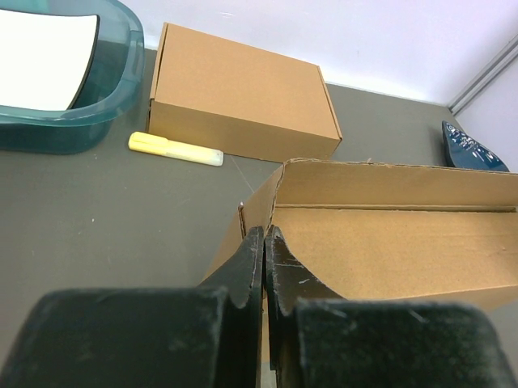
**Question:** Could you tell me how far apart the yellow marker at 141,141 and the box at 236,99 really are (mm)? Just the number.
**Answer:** 134

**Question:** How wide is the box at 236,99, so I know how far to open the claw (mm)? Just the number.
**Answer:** 260

